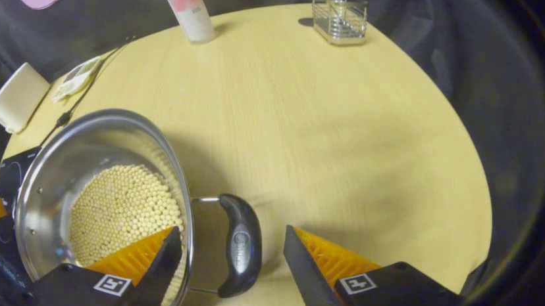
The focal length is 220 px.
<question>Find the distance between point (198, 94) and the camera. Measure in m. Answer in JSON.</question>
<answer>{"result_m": 0.281}</answer>
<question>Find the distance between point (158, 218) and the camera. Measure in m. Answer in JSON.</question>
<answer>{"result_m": 0.185}</answer>
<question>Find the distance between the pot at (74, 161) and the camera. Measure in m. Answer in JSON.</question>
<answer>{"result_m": 0.181}</answer>
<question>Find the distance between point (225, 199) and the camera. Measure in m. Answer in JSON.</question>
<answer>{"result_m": 0.125}</answer>
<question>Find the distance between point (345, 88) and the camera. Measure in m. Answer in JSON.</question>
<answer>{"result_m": 0.264}</answer>
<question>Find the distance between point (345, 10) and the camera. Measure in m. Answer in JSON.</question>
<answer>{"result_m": 0.252}</answer>
